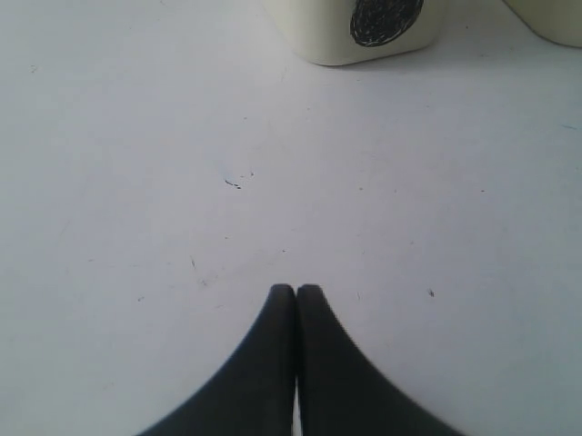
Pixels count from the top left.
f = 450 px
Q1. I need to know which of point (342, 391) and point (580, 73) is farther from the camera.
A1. point (580, 73)

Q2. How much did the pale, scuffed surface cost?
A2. Can't tell from the photo

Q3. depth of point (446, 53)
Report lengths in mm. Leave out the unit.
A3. 435

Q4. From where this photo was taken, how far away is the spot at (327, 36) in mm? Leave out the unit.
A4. 379

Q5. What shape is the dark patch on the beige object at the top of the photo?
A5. Roughly oval

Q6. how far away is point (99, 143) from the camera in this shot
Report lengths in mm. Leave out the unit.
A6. 341

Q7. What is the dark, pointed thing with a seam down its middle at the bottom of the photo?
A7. It looks like the closed fingers of the gripper.

